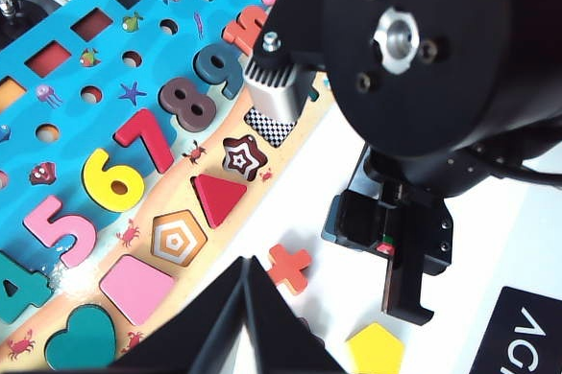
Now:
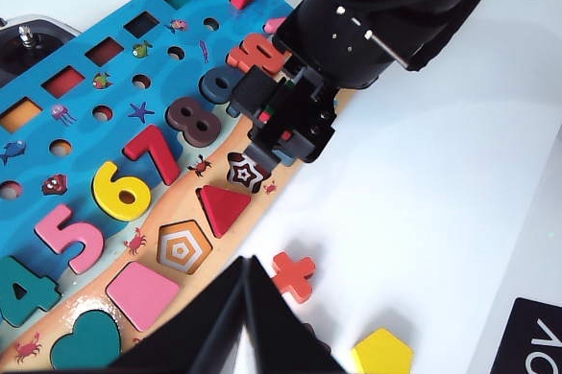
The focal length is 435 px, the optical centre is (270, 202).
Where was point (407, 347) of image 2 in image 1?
[399, 340]
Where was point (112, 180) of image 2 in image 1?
[104, 169]
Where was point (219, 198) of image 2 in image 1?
[214, 187]
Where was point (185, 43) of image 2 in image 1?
[179, 16]
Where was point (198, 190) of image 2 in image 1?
[192, 178]
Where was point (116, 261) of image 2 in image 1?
[109, 254]
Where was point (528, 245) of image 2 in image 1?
[518, 234]
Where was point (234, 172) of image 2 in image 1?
[230, 158]
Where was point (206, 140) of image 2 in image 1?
[201, 124]
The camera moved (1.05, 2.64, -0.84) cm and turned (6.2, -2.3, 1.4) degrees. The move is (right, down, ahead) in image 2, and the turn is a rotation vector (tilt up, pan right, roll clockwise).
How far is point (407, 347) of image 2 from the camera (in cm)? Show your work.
In image 1: (399, 340)
Lens distortion: small
With the camera's turn undone = (399, 340) rotated by (-6.2, 2.3, -1.4) degrees = (428, 392)
Shift in y = 392 − 347 = 45 px
Pixels from centre = 392 − 202 = 190 px
Depth = (focal length × move down − pixels from centre × move ahead) ÷ shift = (435 × 2.64 − 190 × (-0.84)) ÷ 45 = (1148.4 − (-159.6)) ÷ 45 = 1308 ÷ 45 = 29.1 cm
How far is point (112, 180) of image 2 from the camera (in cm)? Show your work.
In image 1: (104, 169)
Lens distortion: small
With the camera's turn undone = (104, 169) rotated by (-6.2, 2.3, -1.4) degrees = (124, 220)
Shift in y = 220 − 180 = 40 px
Pixels from centre = 220 − 202 = 18 px
Depth = (focal length × move down − pixels from centre × move ahead) ÷ shift = (435 × 2.64 − 18 × (-0.84)) ÷ 40 = (1148.4 − (-15.12)) ÷ 40 = 1163.52 ÷ 40 = 29.1 cm
